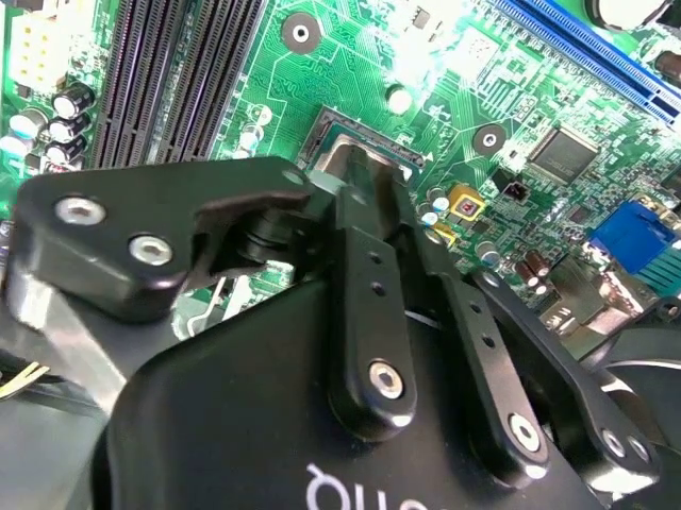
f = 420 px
* **nearer item, the spot at pixel 497,300 vs the cpu @ 338,158:** spot at pixel 497,300
* **distance between the spot at pixel 671,207 and the cpu @ 338,158 (centimetres):** 14.0
* **measured depth of the spot at pixel 165,159 (centimetres):** 15.2
* **the spot at pixel 671,207 depth (centimetres):** 17.2
* **the spot at pixel 676,252 depth value (centimetres):** 15.1
* **3D dist the spot at pixel 676,252 to the spot at pixel 387,466 (centimetres):** 14.8
* **the spot at pixel 387,466 camera distance (centimetres):** 6.4
* **the spot at pixel 549,180 ↔ the spot at pixel 497,300 distance (centimetres):** 7.3
